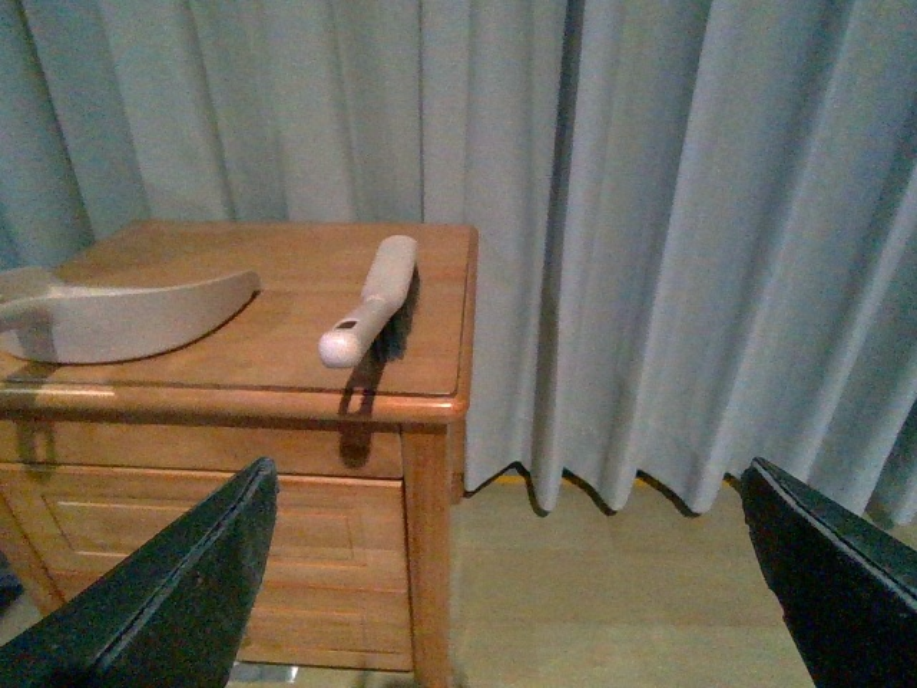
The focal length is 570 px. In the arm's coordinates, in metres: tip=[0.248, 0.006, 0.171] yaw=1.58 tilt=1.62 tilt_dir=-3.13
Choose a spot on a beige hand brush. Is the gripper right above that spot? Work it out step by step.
Beige hand brush: pixel (370, 301)
Spot straight below the gripper: below the picture
Gap right in the picture ≈ -0.072 m
Gap up in the picture ≈ 0.290 m
Picture right, in the arm's axes = (cos(yaw), sin(yaw)) = (cos(1.58), sin(1.58)) = (-0.009, 1.000)
Picture up, in the arm's axes = (-sin(yaw), cos(yaw)) = (-1.000, -0.009)
Move = gap right × picture right + gap up × picture up = -0.072 × (-0.009, 1.000) + 0.290 × (-1.000, -0.009) = (-0.289, -0.075) m
New position = tip + move = (0.248, 0.006) + (-0.289, -0.075) = (-0.041, -0.069) m
Length of the move = √((-0.289)² + (-0.075)²) = 0.299 m
Lined up (within 0.02 m)? 0.299 ≥ 0.02, so no
